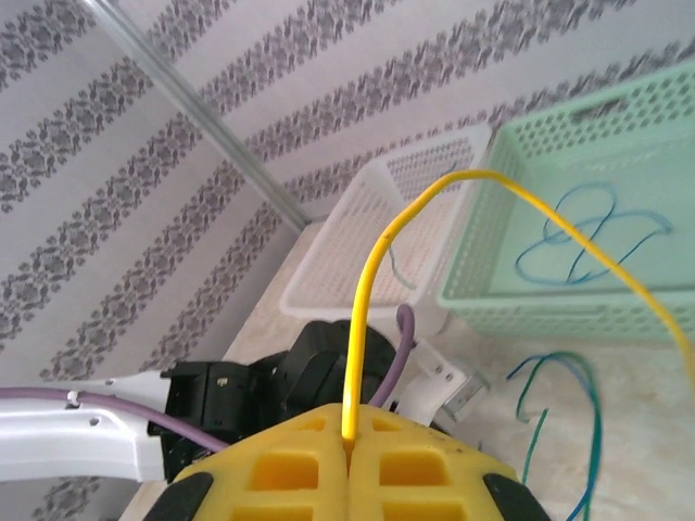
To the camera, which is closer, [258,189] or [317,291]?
[317,291]

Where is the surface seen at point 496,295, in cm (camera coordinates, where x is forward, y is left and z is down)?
(53.1, -18.5, 3.8)

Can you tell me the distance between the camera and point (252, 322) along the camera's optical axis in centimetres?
87.6

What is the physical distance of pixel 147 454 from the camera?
0.275 m

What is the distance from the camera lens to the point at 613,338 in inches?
15.93

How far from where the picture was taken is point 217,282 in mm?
931

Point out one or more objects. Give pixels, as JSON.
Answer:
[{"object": "yellow cable", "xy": [368, 284]}]

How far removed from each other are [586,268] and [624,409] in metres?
0.167

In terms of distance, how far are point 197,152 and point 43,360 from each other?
49.1 centimetres

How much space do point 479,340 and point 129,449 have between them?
14.83 inches

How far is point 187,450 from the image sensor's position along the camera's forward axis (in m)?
0.281

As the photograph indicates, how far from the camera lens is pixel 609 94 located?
0.531 meters

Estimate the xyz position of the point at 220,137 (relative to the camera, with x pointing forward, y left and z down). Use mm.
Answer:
(940, 280, -282)

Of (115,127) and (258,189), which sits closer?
(115,127)

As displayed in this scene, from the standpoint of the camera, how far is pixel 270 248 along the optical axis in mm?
1034

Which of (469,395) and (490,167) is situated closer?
(469,395)

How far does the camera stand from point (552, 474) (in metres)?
0.365

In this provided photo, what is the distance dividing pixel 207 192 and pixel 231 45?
308mm
